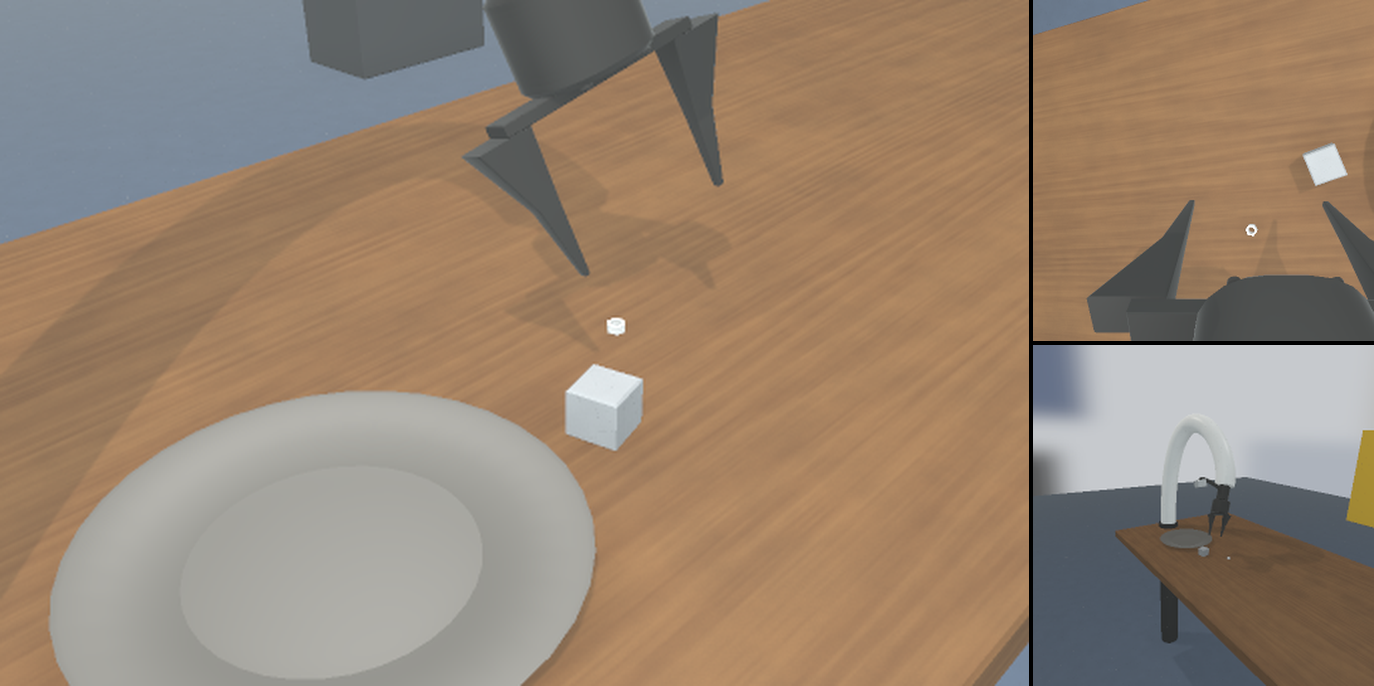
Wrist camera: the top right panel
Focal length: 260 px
> Determine how far the end effector tips are from the cube. Report lengths in mm.
About 78mm from the cube.
